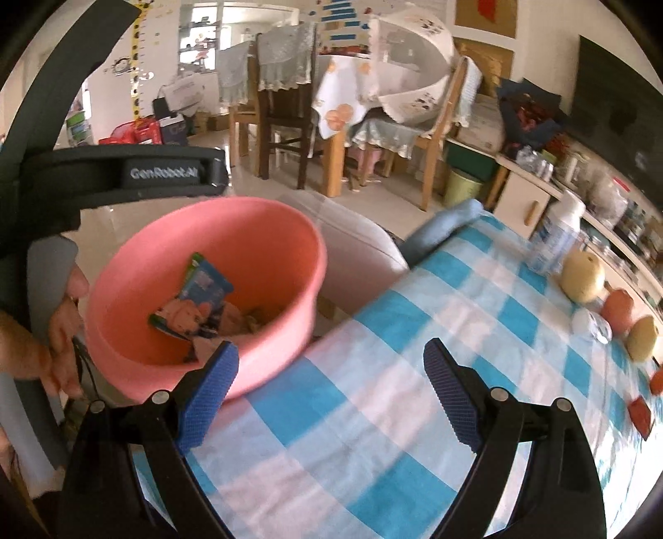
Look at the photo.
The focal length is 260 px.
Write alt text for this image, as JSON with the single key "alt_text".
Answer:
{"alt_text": "Wide-angle view of an open black gripper above a checkered tablecloth, with a pink tub on the left, fruit on the right and a dining area behind."}
Tell me how far into the scene pixel (239, 166) sits, measured from the camera.
Answer:
Around 5.6 ft.
What's the distance to the spot located at (414, 332) from the camera position?
Answer:
Around 0.7 ft.
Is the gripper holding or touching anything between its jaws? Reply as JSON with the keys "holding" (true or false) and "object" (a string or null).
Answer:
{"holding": false, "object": null}
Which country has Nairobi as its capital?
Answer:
Kenya
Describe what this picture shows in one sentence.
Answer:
A gripper with open jaws is over a blue and white checkered tablecloth in a home, beside a pink tub with packets in it, with fruit and a white bottle on the table and chairs in the background.
camera to pixel (343, 190) distance pls
Answer:
Around 4.7 ft.
Say whether pixel (472, 343) is located less than 0.4 ft from the camera that shot this. Answer yes or no.
Answer:
No.
